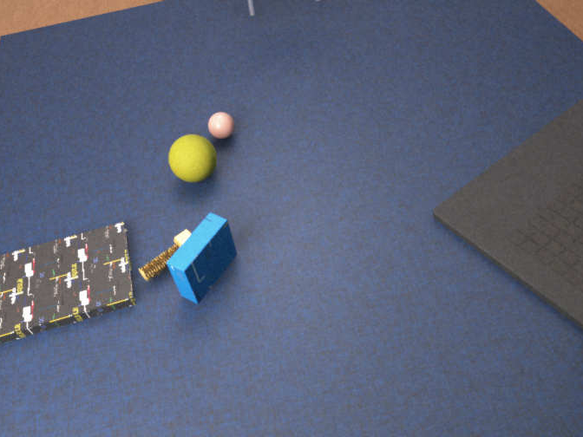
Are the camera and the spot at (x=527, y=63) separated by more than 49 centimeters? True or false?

true

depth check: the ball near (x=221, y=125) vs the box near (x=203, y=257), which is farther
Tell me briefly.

That would be the ball.

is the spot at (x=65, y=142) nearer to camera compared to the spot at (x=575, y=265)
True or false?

false

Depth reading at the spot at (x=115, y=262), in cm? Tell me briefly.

Its depth is about 68.0 centimeters.

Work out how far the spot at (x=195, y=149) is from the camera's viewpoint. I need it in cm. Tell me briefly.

About 73.1 centimeters.

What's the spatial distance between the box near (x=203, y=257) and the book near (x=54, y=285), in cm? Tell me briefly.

That's roughly 19.8 centimeters.

